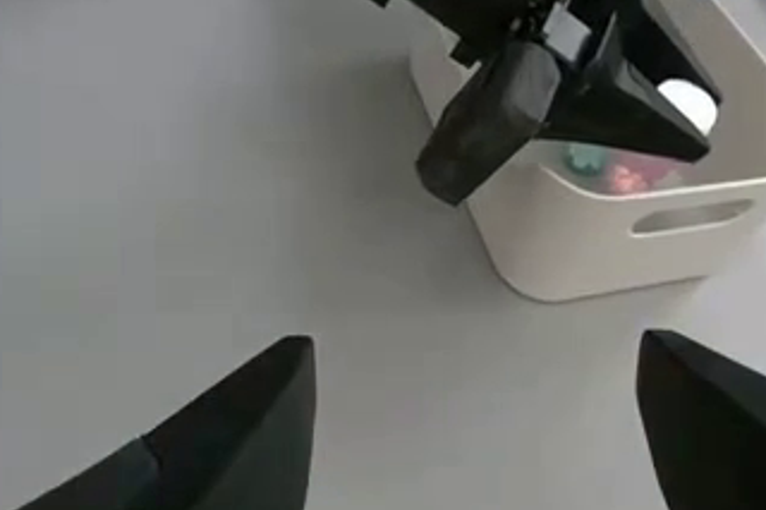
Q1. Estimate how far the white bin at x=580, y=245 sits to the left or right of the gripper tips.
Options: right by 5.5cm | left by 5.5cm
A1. right by 5.5cm

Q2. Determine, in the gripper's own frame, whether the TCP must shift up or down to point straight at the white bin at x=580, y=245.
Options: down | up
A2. down

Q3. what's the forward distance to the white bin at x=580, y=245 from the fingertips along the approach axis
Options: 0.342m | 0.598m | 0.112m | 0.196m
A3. 0.196m

